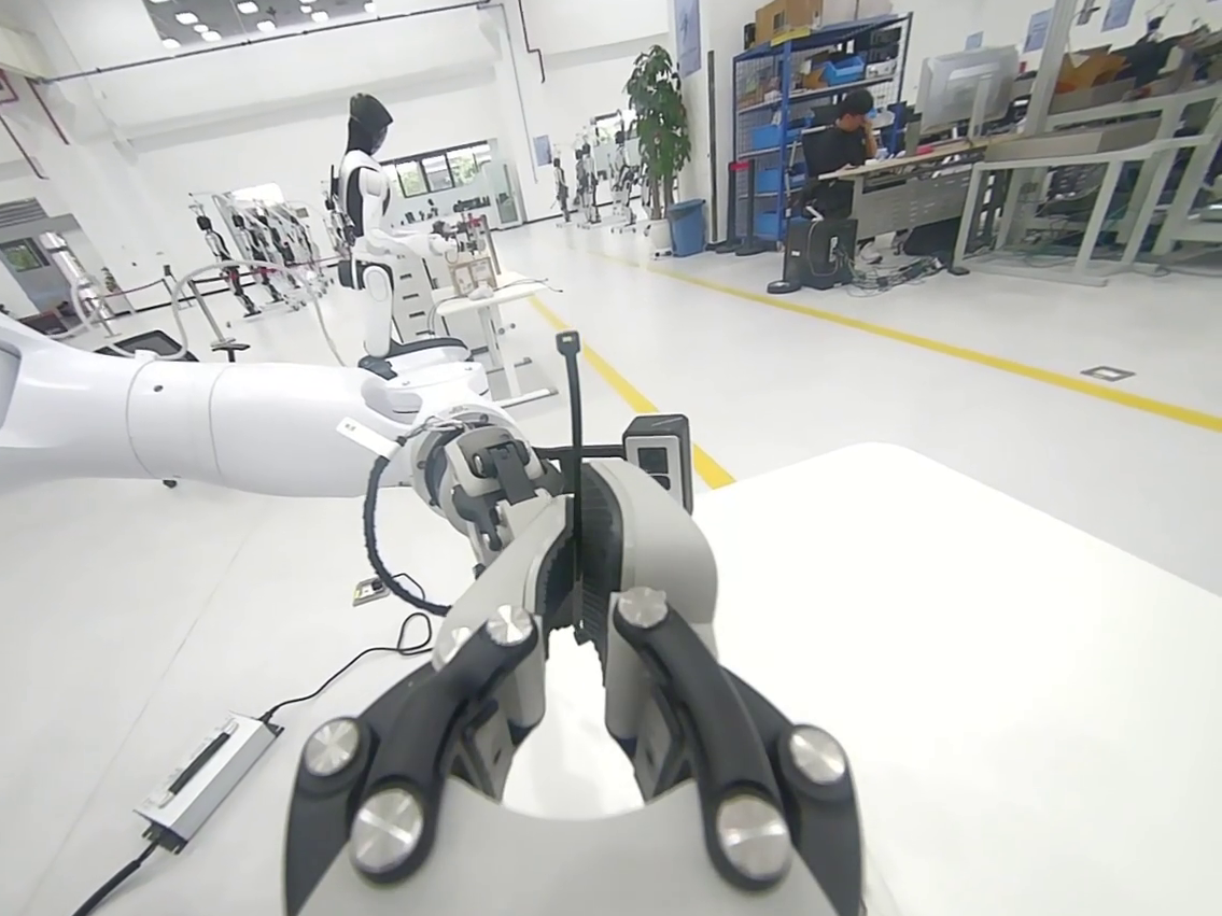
### The grey power brick — how wide is it in reality? Roughly is fine. Write numbers in words.
five inches

### How far into the scene is the grey power brick, counting from the camera? Roughly is fine. Write numbers in words.
forty-two inches

